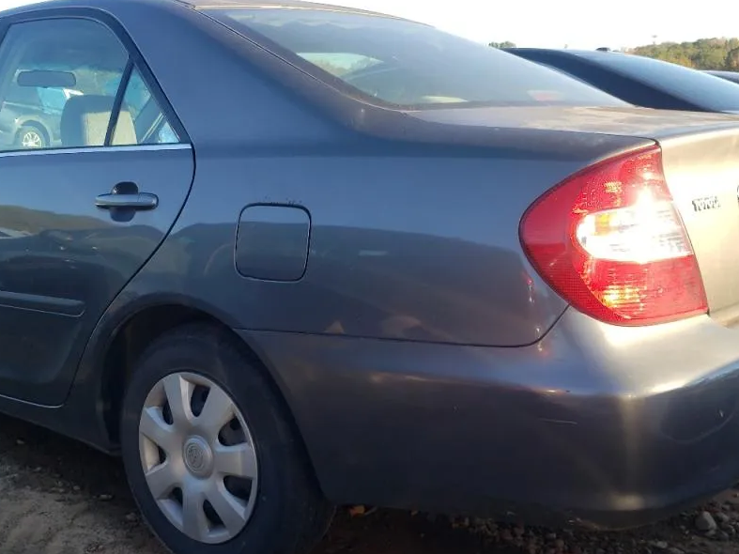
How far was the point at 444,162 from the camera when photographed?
211 centimetres

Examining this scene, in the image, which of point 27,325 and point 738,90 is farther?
point 738,90

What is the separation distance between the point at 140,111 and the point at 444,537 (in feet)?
5.07

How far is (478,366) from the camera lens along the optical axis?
201 centimetres

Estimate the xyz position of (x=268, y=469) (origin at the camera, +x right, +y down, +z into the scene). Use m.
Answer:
(-0.25, 0.48, 2.36)

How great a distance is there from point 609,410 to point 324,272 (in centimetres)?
68

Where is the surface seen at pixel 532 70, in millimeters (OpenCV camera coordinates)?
(532, -675, 3221)

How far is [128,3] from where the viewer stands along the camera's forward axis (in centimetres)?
289

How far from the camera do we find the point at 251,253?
7.54 feet

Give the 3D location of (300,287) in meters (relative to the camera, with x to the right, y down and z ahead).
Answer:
(-0.16, 0.03, 2.21)

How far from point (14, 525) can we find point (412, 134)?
1811 mm

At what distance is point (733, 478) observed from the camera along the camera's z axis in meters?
2.17

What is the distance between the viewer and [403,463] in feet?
7.12

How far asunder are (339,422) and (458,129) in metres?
0.72

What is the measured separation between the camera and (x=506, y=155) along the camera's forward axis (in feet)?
6.76

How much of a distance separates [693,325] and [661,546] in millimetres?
996

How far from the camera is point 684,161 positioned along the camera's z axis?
2110 mm

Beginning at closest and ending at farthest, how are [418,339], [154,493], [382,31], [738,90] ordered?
[418,339] → [154,493] → [382,31] → [738,90]

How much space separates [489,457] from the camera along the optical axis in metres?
2.06

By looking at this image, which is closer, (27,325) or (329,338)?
(329,338)

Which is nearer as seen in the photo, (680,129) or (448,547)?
(680,129)

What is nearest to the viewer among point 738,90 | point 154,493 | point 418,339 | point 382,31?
point 418,339

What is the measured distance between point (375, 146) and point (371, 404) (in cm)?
59
